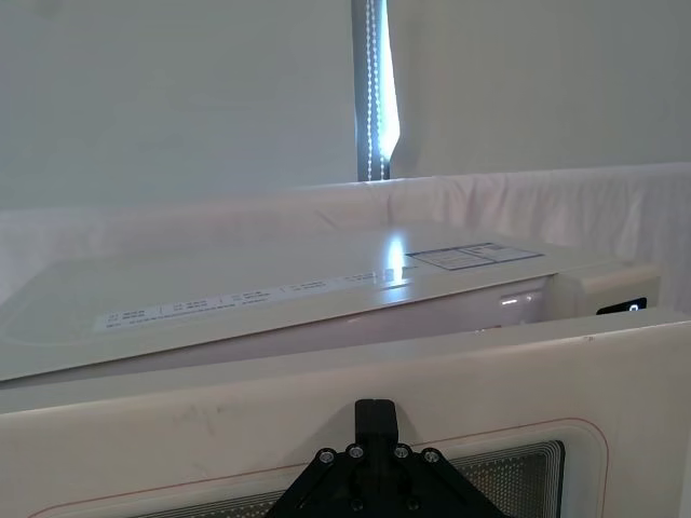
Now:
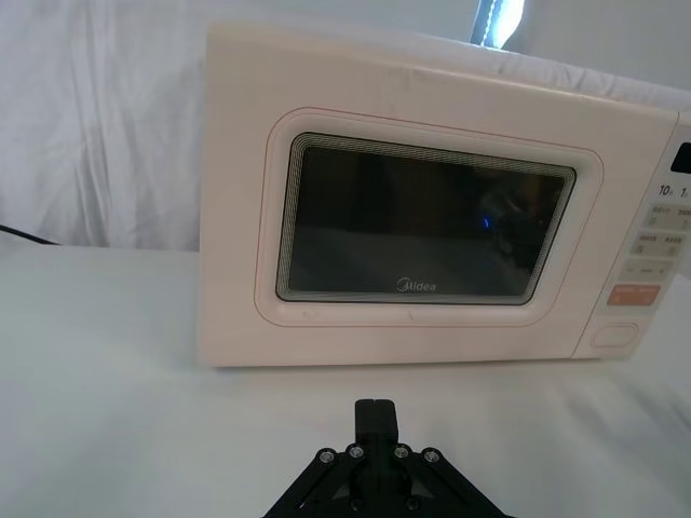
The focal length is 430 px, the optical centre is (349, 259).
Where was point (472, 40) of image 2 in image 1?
[359, 163]
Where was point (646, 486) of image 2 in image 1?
out of view
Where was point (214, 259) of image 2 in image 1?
out of view
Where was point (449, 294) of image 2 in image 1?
out of view
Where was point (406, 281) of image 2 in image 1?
out of view
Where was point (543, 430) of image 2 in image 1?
out of view
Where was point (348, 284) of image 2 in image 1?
out of view
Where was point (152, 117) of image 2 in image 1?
out of view
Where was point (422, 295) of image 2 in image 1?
out of view
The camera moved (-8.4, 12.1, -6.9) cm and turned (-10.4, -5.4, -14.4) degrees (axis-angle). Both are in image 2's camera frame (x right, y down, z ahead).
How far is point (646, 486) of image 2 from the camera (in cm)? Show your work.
In image 1: out of view, so can't triangulate
Depth by eye ≈ 30.4 cm
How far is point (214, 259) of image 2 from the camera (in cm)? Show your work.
In image 1: out of view, so can't triangulate
Depth by eye ≈ 28.4 cm
